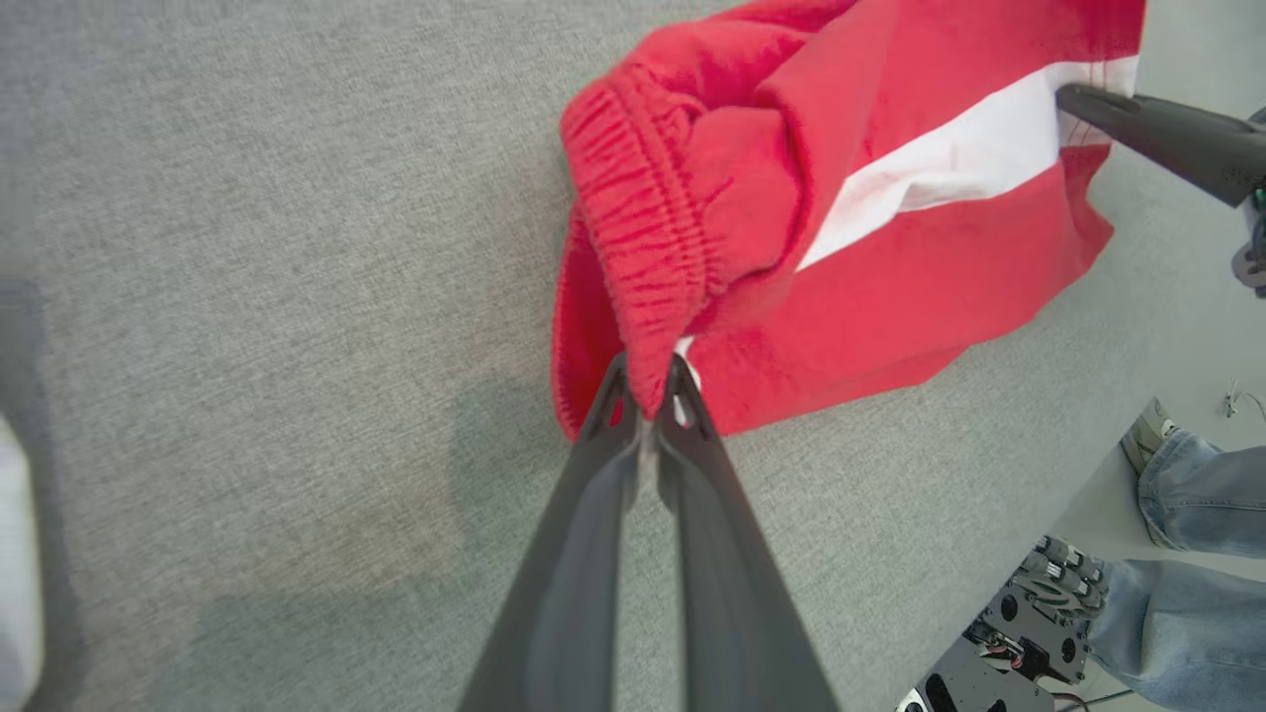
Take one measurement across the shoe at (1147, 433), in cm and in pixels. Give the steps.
True span ≈ 10.4 cm
Opposite edges: (1128, 459), (1165, 411)
Span in the image = √((1165 − 1128)² + (459 − 411)²) = 61 px
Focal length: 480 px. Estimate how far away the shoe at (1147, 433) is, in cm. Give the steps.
Distance = focal length × true span ÷ span in the image = 480 × 10.4 ÷ 61 = 81.8 cm
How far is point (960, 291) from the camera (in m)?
0.19
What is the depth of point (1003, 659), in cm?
46.5
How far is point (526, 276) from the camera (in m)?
0.15
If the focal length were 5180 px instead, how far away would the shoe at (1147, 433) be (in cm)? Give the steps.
Distance = focal length × true span ÷ span in the image = 5180 × 10.4 ÷ 61 = 883.1 cm
